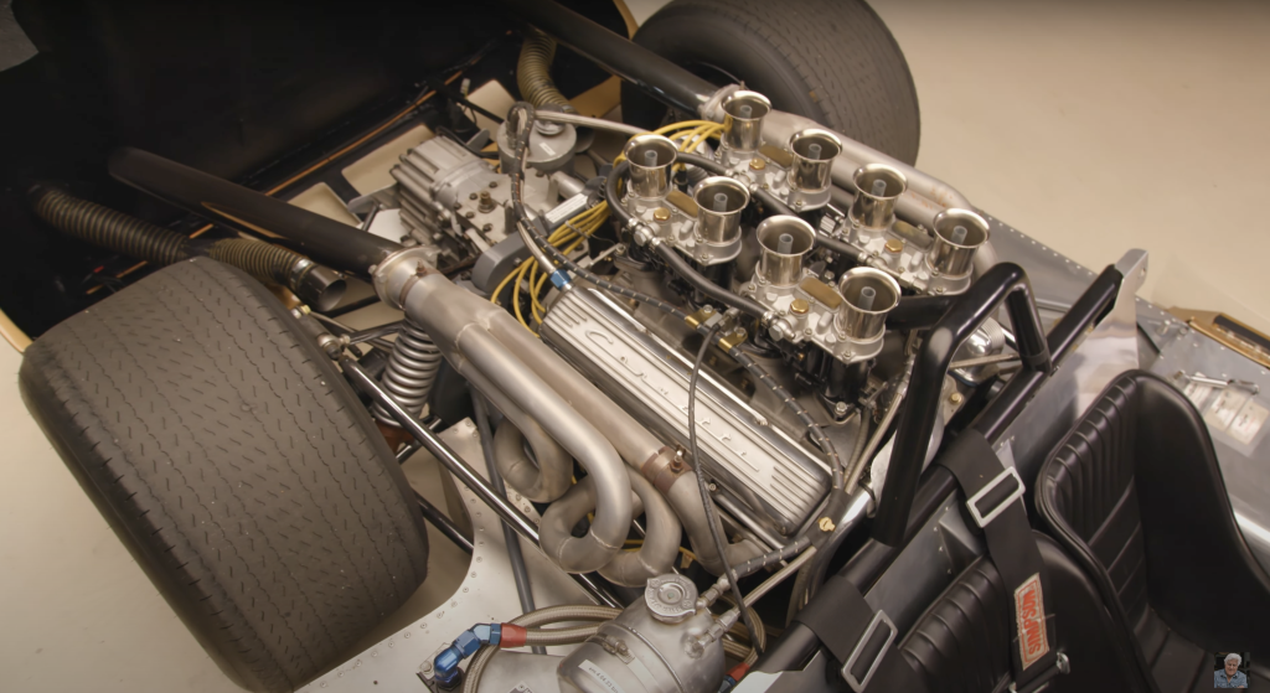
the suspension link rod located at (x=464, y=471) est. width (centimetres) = 2.3
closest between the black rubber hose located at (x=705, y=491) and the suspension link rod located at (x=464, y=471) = black rubber hose
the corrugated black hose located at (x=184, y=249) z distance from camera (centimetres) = 180.3
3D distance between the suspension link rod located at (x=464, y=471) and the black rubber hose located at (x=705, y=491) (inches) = 15.2
